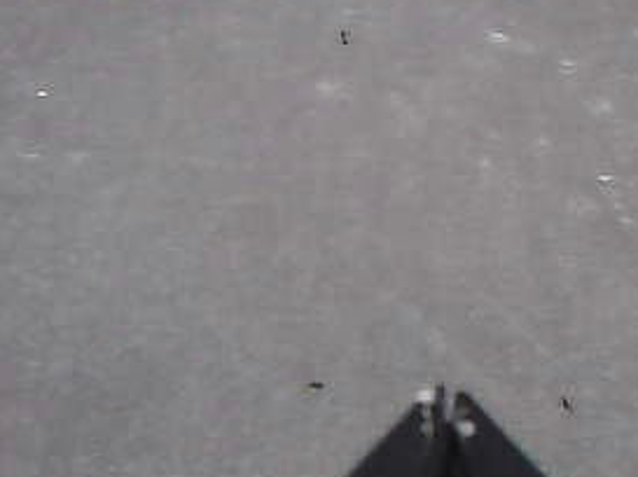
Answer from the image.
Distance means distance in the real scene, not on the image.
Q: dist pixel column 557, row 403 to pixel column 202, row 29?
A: 11.1 in
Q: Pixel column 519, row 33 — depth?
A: 20.3 in
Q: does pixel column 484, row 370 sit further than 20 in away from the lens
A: No
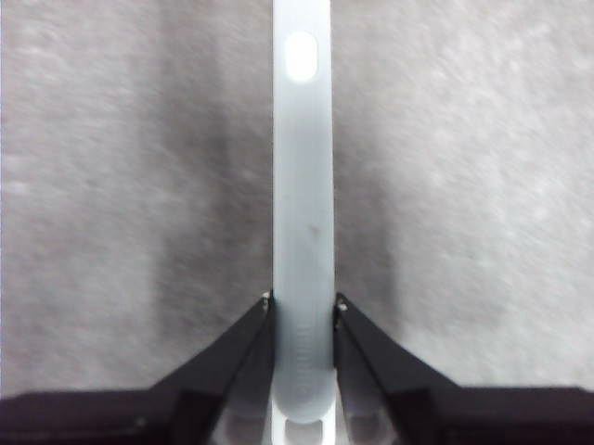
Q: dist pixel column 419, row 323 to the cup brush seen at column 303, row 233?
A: 3.1 in
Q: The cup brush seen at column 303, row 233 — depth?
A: 4.7 in
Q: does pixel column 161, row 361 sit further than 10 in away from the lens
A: No
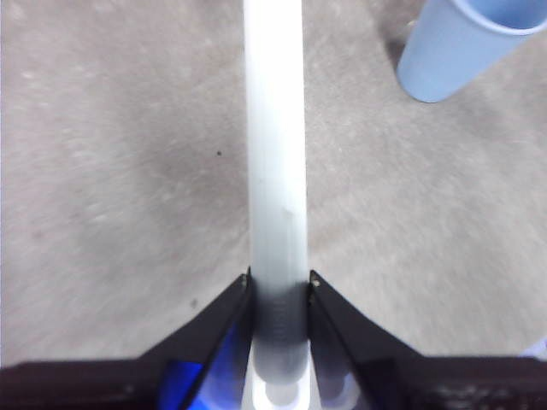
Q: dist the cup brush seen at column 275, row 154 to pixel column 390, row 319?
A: 8.8 in
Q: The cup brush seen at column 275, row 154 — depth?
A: 4.5 in
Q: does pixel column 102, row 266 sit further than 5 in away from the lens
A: Yes
